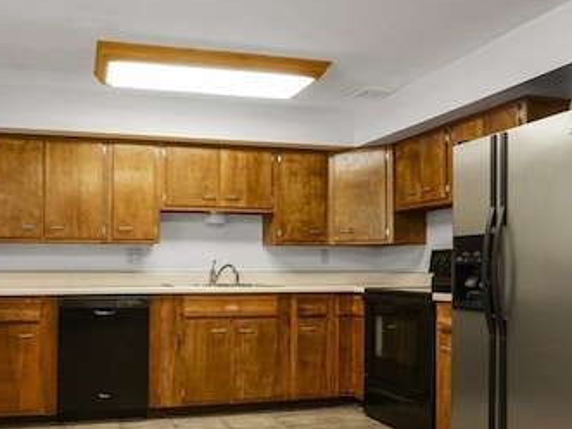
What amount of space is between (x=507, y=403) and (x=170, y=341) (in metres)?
2.32

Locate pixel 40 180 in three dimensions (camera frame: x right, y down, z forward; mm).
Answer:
(-1893, -263, 4132)

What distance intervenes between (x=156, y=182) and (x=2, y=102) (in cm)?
129

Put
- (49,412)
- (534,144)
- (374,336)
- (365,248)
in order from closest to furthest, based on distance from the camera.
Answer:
(534,144)
(49,412)
(374,336)
(365,248)

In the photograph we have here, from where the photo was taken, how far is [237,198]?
15.5 ft

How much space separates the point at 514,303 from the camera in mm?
2794

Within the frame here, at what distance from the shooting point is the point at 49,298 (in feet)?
12.4

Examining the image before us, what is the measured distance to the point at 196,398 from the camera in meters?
4.12

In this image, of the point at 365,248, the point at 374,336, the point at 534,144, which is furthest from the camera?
the point at 365,248

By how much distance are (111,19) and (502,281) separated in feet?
7.92

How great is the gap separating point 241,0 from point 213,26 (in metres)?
0.34

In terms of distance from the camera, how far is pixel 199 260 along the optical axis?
4880 millimetres

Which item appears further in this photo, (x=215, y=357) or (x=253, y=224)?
(x=253, y=224)

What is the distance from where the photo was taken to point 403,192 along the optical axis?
4.84 m

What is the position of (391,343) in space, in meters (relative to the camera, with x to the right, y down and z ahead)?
(0.74, 0.94, 4.16)

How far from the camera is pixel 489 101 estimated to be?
378 cm

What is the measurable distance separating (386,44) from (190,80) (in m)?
1.22

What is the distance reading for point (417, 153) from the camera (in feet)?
15.4

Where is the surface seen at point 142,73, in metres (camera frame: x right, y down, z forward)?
(-0.92, -0.89, 3.55)

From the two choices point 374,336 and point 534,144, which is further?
point 374,336

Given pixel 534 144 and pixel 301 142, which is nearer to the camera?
pixel 534 144

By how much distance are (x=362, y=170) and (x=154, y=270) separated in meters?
2.00

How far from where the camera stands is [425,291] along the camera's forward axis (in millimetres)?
3934
